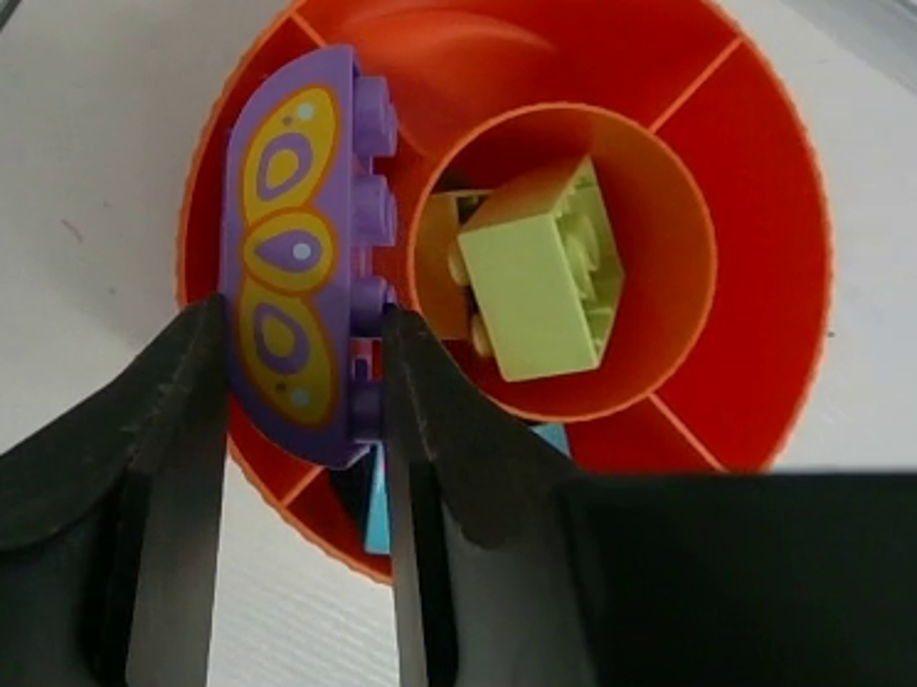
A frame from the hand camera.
Tell me the width of the purple lego at (309,208) in the real world. Report lengths in centimeters. Roughly is fine.
2 cm.
Please tell me the depth of the purple lego at (309,208) as seen from the camera.
A. 7 cm
B. 14 cm
B
What's your best estimate of how long the purple lego at (309,208) is?
A. 9 cm
B. 6 cm
C. 13 cm
D. 19 cm
B
